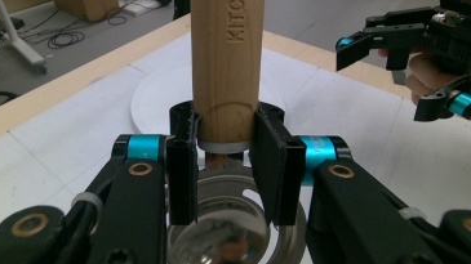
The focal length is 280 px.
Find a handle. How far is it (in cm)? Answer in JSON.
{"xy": [227, 40], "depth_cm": 8.5}
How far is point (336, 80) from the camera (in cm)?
44.6
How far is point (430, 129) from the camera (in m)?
0.367
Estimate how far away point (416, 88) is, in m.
0.286
